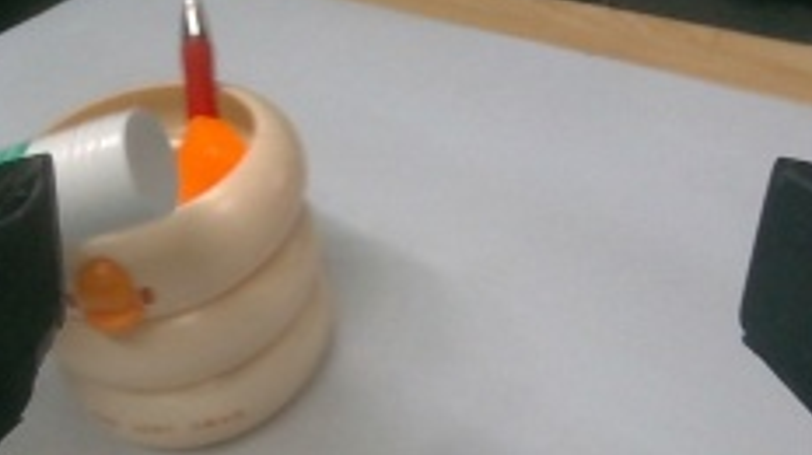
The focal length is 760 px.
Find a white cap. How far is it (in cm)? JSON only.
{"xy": [110, 155], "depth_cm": 16.1}
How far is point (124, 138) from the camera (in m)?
0.162
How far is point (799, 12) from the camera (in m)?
1.629
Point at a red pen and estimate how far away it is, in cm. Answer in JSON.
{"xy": [194, 19], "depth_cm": 26.2}
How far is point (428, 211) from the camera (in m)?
0.349
